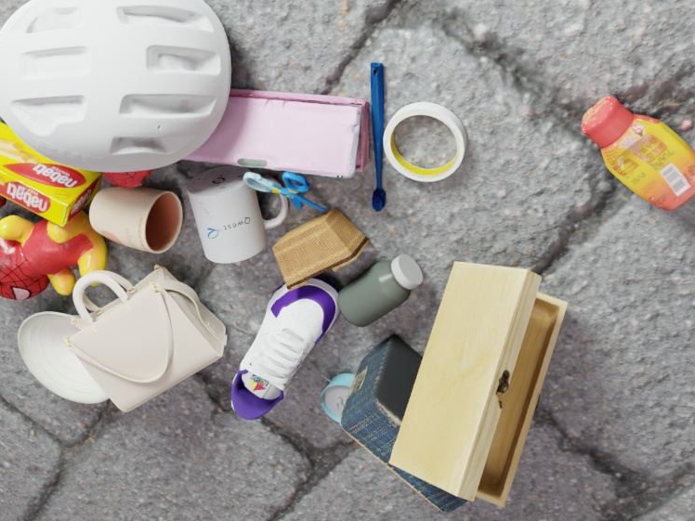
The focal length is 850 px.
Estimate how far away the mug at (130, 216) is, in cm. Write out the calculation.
Edges: (89, 220), (182, 220)
Real size ~ 12.5 cm
Apparent size = 182 - 89 = 93 px
Depth = focal length * real size / apparent size = 850 * 12.5 / 93 = 114.2 cm
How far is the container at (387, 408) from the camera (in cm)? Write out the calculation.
Edges: (391, 335), (446, 512)
Real size ~ 24.1 cm
Apparent size = sqrt((446 - 391)**2 + (512 - 335)**2) = 185 px
Depth = focal length * real size / apparent size = 850 * 24.1 / 185 = 110.7 cm
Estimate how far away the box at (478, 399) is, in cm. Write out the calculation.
Edges: (521, 268), (450, 494)
Real size ~ 27.1 cm
Apparent size = sqrt((521 - 450)**2 + (494 - 268)**2) = 237 px
Depth = focal length * real size / apparent size = 850 * 27.1 / 237 = 97.2 cm
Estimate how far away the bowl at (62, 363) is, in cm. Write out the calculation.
Edges: (43, 311), (77, 402)
Real size ~ 15.2 cm
Apparent size = sqrt((77 - 43)**2 + (402 - 311)**2) = 97 px
Depth = focal length * real size / apparent size = 850 * 15.2 / 97 = 133.2 cm
